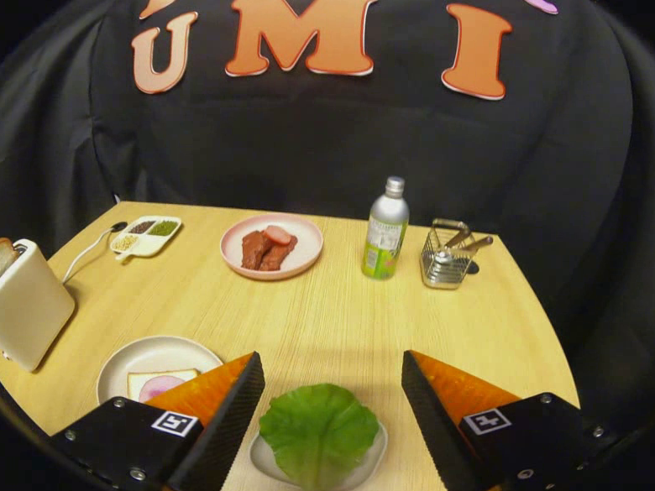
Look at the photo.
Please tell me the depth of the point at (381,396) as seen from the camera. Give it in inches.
10.8 inches
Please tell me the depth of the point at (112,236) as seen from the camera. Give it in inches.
21.2 inches
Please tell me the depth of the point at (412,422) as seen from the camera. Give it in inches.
9.4 inches
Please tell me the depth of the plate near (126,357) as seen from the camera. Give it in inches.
10.1 inches
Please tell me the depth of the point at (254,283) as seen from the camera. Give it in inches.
17.6 inches
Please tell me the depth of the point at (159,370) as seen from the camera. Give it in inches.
10.6 inches
